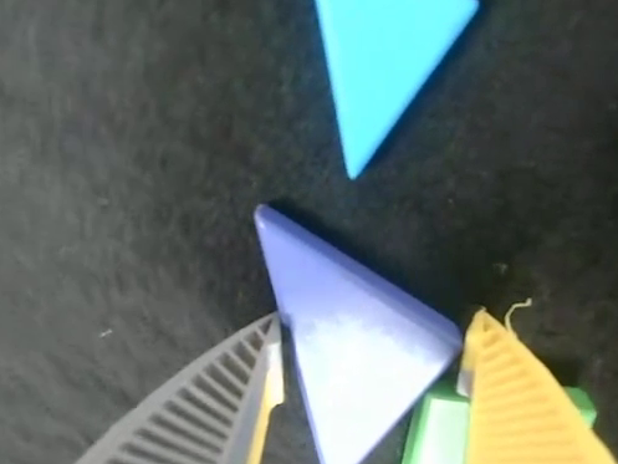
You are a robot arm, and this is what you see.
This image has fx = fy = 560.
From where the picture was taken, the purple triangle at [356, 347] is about 0.108 m away.
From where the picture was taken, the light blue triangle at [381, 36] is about 0.094 m away.
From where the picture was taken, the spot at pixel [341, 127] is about 0.101 m away.
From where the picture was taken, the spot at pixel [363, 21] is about 0.093 m away.
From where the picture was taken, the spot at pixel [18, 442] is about 0.135 m away.
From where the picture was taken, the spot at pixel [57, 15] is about 0.099 m away.
